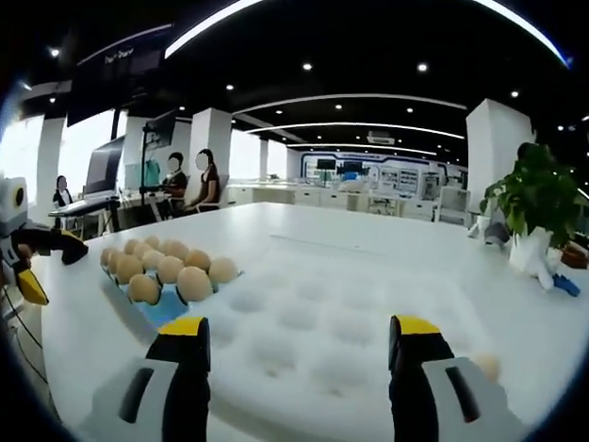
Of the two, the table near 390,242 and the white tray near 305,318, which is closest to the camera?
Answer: the white tray
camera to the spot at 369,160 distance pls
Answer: ~5893 millimetres
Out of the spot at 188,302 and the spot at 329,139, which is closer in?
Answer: the spot at 188,302
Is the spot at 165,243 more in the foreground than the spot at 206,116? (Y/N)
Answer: Y
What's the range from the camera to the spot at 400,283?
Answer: ~233 millimetres
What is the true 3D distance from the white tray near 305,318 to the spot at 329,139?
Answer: ~6535 millimetres
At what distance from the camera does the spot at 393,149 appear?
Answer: ~5590 millimetres
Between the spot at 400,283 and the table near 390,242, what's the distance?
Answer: ~315 millimetres
